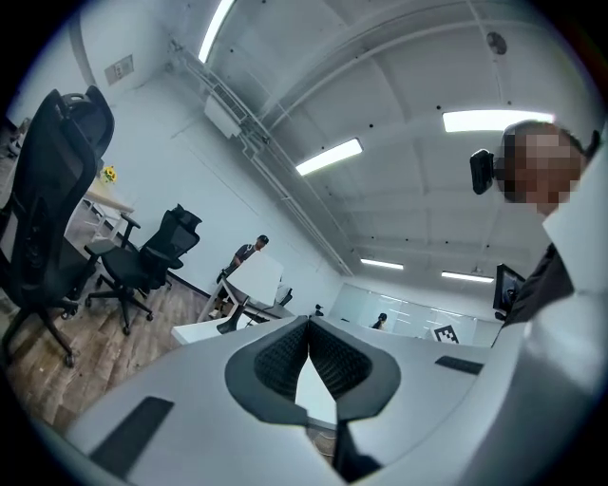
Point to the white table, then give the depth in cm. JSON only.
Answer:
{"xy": [200, 328], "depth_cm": 41.7}

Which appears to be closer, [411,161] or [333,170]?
[411,161]

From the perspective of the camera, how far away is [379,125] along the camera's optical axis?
174.7cm

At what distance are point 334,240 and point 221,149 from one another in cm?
398.1

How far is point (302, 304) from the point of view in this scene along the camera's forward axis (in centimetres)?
428.1

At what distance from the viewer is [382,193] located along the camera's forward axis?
2.86m

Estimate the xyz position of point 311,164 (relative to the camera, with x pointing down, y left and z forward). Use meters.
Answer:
(-1.272, -0.093, 2.127)

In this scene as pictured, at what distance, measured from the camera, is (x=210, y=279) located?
2.65 metres

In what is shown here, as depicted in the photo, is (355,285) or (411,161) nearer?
(411,161)

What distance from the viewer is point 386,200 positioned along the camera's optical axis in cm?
295.4

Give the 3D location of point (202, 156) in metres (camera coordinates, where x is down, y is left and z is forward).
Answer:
(-1.798, 2.095, 2.295)

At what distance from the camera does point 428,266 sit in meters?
3.58

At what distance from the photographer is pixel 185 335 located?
0.32m

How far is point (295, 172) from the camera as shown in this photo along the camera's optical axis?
3180 mm

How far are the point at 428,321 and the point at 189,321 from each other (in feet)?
17.46

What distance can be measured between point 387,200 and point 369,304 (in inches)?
128.85

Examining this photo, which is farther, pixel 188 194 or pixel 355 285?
pixel 355 285

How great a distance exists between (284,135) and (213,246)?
2.83 metres

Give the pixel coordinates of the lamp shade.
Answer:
[256, 278]
